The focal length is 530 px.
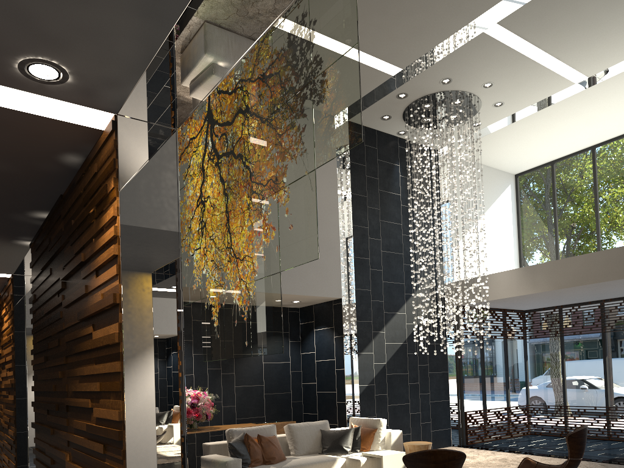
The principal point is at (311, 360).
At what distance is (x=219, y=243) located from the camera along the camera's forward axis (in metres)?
4.44

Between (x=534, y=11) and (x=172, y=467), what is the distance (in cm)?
717

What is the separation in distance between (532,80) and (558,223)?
3.89 m

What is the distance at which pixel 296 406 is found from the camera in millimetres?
9825

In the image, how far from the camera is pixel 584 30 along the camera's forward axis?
6962 mm

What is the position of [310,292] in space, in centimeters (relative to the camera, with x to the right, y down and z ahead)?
(-2, -110, 854)

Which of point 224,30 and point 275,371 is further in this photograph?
point 275,371

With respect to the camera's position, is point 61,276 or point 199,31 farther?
point 61,276

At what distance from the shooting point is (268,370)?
31.2 feet

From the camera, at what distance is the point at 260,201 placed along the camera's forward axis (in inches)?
152

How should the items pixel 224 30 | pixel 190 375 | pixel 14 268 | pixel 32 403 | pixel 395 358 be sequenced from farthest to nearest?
pixel 395 358
pixel 190 375
pixel 14 268
pixel 32 403
pixel 224 30

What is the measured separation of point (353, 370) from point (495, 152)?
18.6 ft

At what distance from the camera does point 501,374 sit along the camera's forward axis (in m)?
11.4

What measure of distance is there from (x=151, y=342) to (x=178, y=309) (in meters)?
0.22

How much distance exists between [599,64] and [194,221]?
6.81 m

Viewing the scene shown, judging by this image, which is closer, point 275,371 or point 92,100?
point 92,100

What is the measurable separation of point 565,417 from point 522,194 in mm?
5060

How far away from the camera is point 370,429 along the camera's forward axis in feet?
24.0

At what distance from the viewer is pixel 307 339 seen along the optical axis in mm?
9765

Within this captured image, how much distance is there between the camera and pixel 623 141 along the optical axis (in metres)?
10.2

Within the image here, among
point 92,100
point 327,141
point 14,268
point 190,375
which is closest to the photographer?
point 92,100

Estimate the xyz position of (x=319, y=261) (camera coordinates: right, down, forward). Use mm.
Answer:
(126, -1627, 8676)

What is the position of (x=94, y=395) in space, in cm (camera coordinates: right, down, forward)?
(-122, 20, 294)
